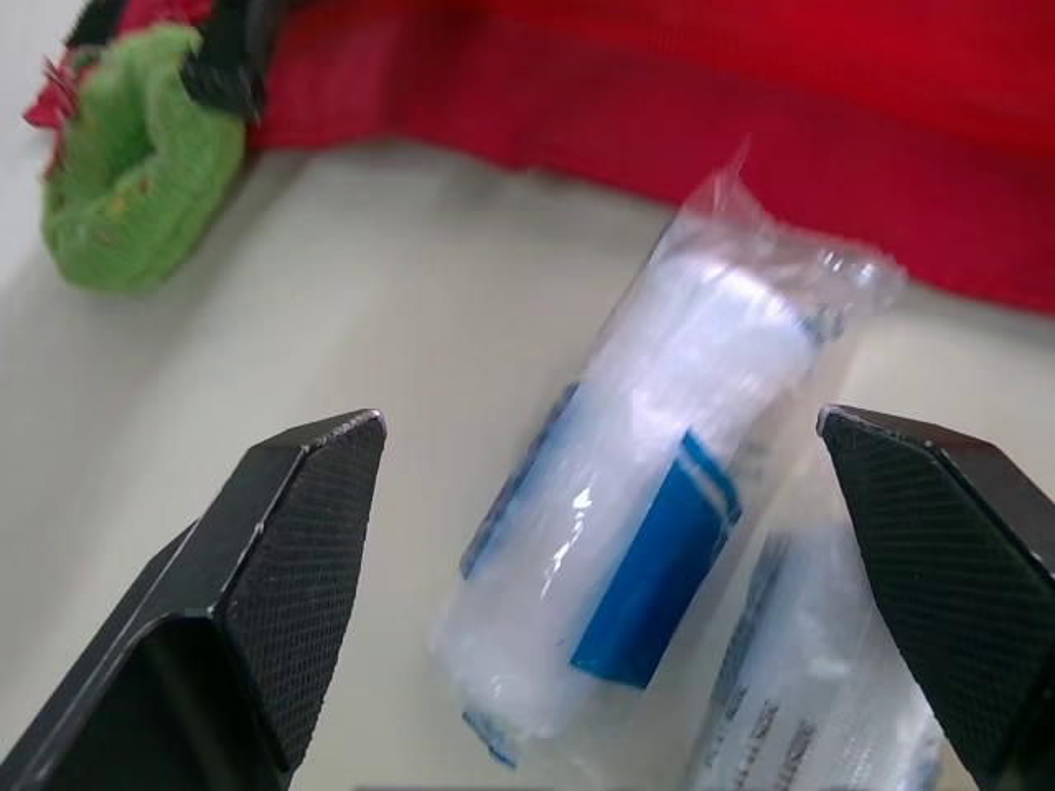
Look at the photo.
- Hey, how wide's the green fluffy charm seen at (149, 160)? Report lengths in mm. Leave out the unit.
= 54
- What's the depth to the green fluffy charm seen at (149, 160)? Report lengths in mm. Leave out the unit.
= 186
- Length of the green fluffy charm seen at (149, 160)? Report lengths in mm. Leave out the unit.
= 80
